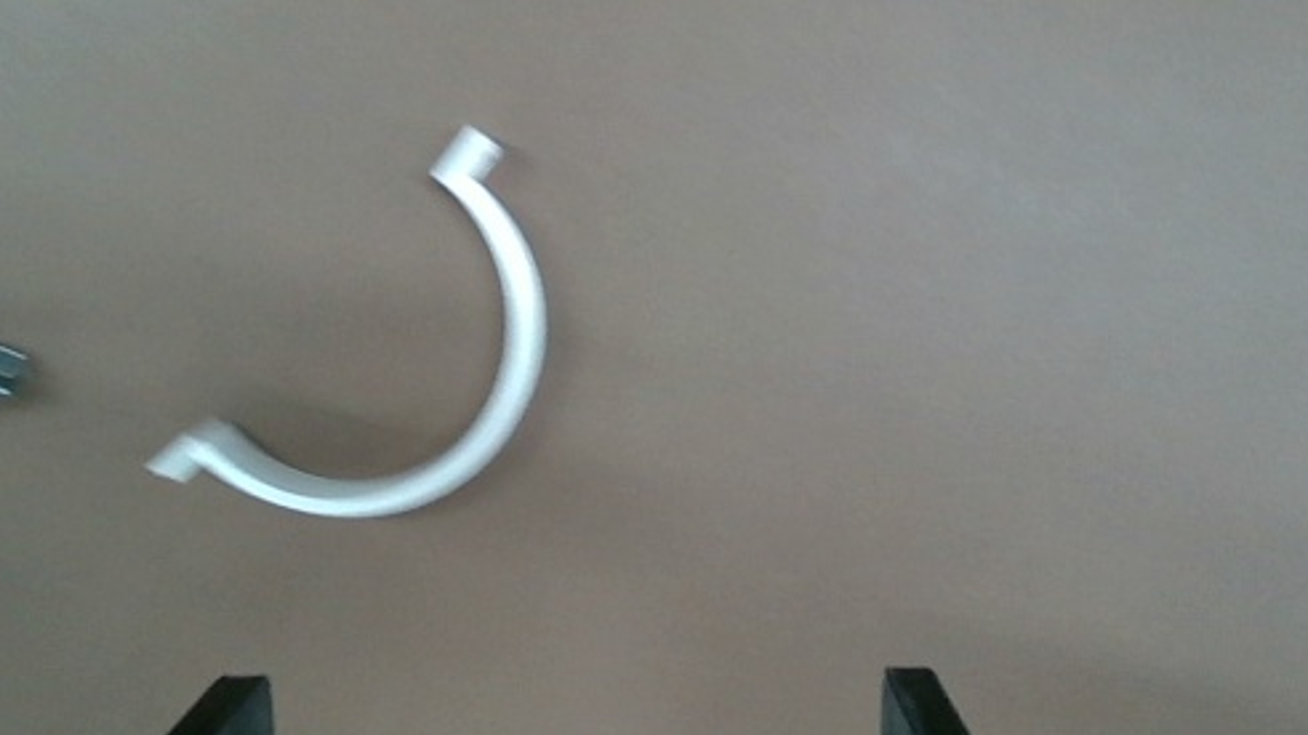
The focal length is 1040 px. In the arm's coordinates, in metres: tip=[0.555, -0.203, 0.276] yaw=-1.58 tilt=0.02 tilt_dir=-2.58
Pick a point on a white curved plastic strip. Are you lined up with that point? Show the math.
White curved plastic strip: pixel (217, 451)
Going straight down, the gripper lands at: (616, 378)
Error right in the picture ≈ -0.167 m
Error up in the picture ≈ -0.026 m
Picture right, in the arm's axes = (cos(yaw), sin(yaw)) = (cos(-1.58), sin(-1.58)) = (-0.009, -1.000)
Picture up, in the arm's axes = (-sin(yaw), cos(yaw)) = (1.000, -0.009)
Move = error right × picture right + error up × picture up = -0.167 × (-0.009, -1.000) + (-0.026) × (1.000, -0.009) = (-0.024, 0.167) m
New position = tip + move = (0.555, -0.203) + (-0.024, 0.167) = (0.531, -0.036) m
Length of the move = √((-0.024)² + 0.167²) = 0.169 m
Lined up (within 0.02 m)? 0.169 ≥ 0.02, so no
